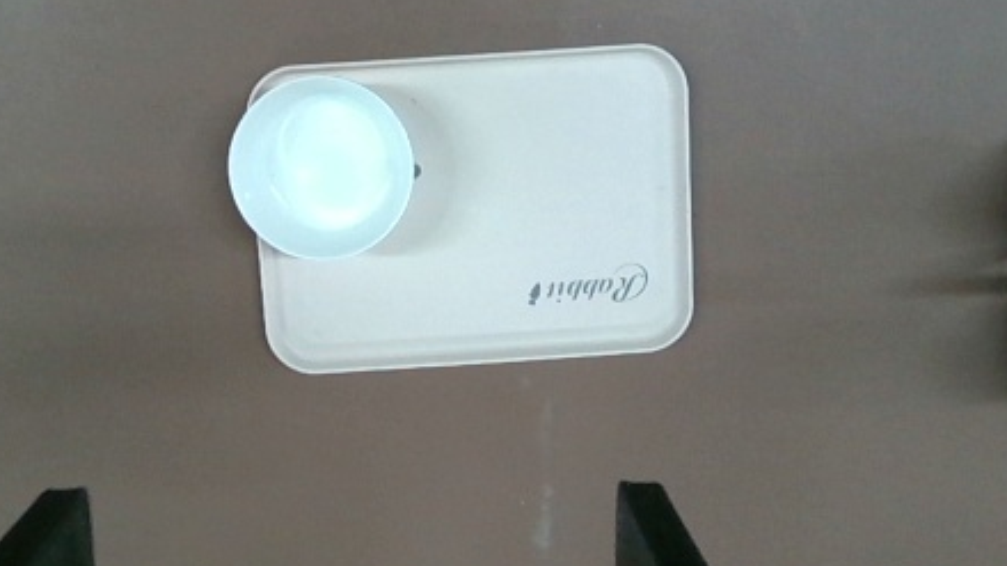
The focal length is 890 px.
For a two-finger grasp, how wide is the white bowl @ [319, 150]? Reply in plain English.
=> Probably around 4.7 in.
